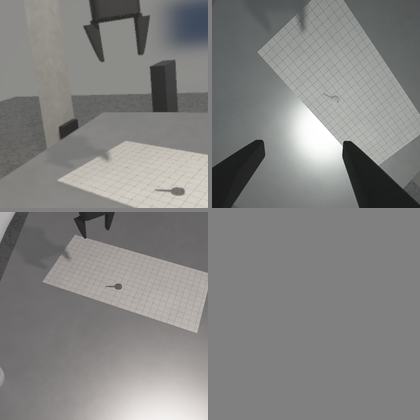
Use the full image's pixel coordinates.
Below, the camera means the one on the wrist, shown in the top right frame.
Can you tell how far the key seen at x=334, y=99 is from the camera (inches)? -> 14.5 inches
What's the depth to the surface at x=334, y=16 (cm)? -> 32.5 centimeters
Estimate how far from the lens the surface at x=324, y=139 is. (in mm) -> 401 millimeters
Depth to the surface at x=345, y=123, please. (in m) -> 0.391 meters
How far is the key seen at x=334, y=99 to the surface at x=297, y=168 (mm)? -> 294 millimeters
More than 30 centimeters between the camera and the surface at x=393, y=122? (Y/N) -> Y
